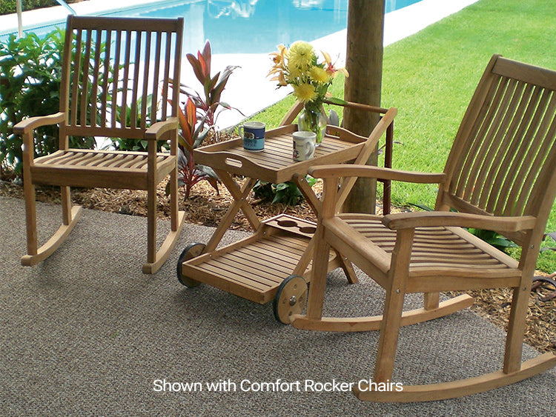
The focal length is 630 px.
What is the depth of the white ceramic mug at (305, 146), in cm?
252.3
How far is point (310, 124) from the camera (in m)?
2.730
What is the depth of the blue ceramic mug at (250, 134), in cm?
263.9
